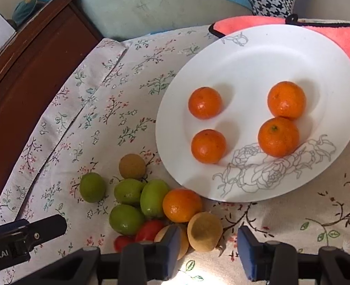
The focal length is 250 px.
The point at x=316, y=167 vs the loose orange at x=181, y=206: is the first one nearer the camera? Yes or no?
Yes
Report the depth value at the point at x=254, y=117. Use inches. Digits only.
9.0
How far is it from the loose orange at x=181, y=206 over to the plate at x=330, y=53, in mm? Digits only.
195
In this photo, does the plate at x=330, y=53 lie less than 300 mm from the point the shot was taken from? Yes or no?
Yes
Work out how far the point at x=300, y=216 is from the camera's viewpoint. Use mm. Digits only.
164
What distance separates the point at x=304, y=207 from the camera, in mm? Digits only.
167
